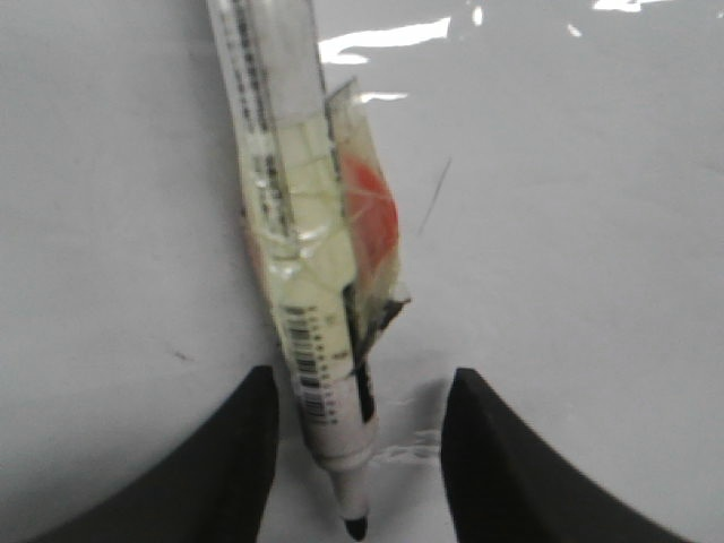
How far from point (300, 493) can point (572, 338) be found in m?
0.08

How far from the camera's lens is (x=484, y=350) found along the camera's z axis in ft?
0.44

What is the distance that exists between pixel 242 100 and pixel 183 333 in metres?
0.06

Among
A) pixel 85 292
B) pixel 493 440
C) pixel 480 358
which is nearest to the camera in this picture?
pixel 493 440

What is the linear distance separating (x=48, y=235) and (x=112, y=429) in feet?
0.14

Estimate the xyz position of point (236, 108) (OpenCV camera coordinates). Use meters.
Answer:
(-0.019, -0.021, 0.083)

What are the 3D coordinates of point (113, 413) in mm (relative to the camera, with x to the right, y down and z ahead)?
(-52, 34, 118)

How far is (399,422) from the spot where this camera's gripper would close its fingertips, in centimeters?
2.1

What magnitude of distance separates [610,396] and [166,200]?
0.387 feet

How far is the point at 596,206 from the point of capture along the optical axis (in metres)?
0.13

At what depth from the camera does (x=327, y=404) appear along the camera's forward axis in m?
0.10

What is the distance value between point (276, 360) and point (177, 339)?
2.1 cm

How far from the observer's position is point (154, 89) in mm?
103

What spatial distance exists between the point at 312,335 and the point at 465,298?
0.155 feet

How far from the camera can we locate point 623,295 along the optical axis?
137 mm

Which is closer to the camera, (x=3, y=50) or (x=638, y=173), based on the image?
(x=3, y=50)

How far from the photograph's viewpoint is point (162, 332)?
0.377 ft

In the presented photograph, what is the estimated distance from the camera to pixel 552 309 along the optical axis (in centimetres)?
13.4

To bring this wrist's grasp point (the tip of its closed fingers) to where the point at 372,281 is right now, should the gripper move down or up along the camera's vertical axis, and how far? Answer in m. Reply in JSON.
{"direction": "up", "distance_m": 0.027}

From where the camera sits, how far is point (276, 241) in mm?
88

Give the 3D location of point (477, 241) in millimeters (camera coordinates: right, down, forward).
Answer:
(26, -2, 125)

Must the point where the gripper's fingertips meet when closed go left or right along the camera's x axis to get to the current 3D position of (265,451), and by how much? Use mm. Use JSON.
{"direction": "left", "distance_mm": 18}

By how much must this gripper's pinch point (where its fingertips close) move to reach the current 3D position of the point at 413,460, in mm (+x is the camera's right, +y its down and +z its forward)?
(13, 19, 21)

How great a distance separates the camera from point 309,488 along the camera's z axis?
133 mm

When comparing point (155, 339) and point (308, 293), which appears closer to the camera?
point (308, 293)

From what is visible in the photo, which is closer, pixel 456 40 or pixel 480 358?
pixel 456 40

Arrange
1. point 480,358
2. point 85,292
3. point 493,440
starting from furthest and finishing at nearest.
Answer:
1. point 480,358
2. point 85,292
3. point 493,440
